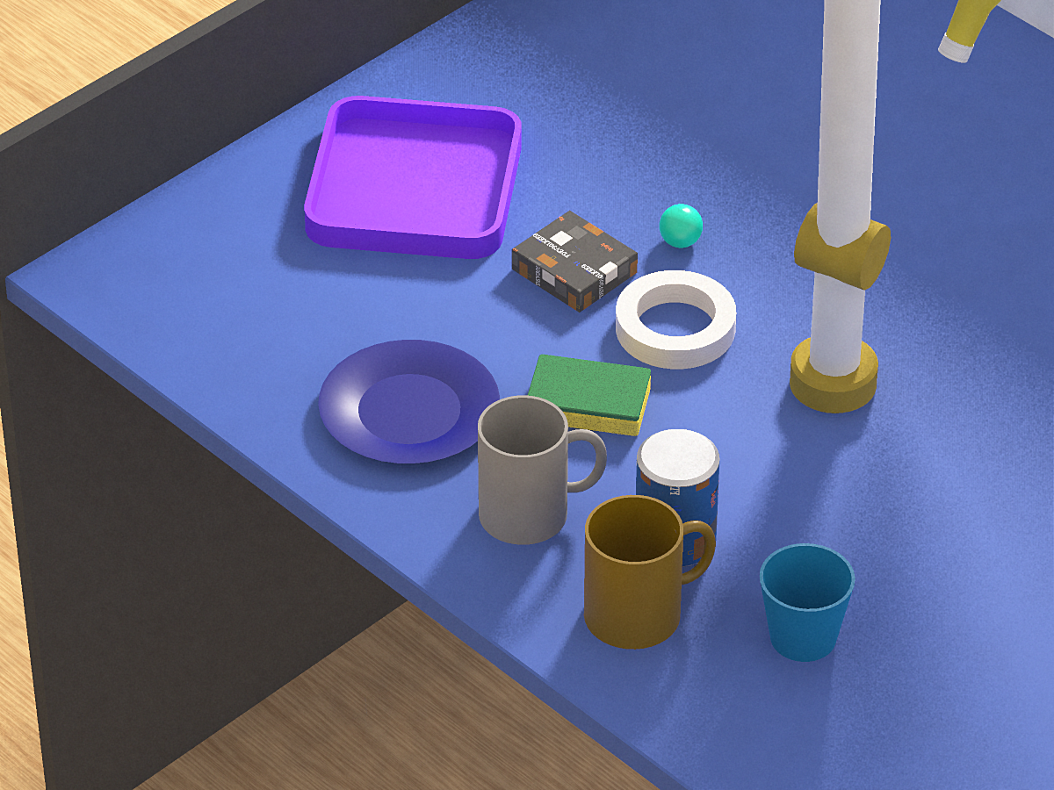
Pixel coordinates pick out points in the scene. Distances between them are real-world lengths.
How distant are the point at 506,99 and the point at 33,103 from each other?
1.451 meters

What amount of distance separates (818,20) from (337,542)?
88.9cm

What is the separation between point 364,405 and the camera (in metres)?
3.898

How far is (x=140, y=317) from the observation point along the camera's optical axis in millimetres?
3994

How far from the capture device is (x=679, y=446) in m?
3.703

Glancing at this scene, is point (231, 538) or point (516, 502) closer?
point (516, 502)

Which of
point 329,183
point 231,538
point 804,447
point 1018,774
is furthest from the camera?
point 231,538

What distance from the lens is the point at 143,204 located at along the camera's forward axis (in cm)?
411.7

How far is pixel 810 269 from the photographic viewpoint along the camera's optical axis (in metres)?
3.805

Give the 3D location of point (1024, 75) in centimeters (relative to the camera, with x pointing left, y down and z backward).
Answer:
(-51.2, -33.0, -426.6)

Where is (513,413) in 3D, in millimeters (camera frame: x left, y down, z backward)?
(12, 17, -3762)

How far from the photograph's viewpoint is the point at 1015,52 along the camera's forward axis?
429.4 cm

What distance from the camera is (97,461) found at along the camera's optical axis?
4292 millimetres

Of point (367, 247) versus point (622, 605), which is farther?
point (367, 247)

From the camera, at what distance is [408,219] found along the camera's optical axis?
409.5 cm

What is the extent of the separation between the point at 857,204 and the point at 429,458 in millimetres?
461

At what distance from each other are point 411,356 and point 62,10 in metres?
1.889
